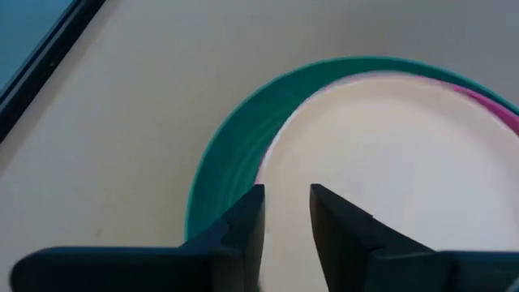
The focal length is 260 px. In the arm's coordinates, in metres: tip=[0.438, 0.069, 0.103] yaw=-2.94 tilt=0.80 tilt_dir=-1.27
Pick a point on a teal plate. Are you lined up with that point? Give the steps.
Teal plate: pixel (238, 145)
Spot straight below the gripper: (287, 221)
Error right in the image ≈ -0.035 m
Error up in the image ≈ 0.058 m
Image right, in the arm's axes = (cos(yaw), sin(yaw)) = (cos(-2.94), sin(-2.94)) = (-0.980, -0.200)
Image up, in the arm's axes = (-sin(yaw), cos(yaw)) = (0.200, -0.980)
Move = error right * image right + error up * image up = -0.035 * (-0.980, -0.200) + 0.058 * (0.200, -0.980) = (0.046, -0.050) m
New position = tip + move = (0.438, 0.069) + (0.046, -0.050) = (0.484, 0.019) m
Distance to move = sqrt(0.046^2 + (-0.050)^2) = 0.068 m
Lined up (within 0.02 m)? 0.068 >= 0.02, so no
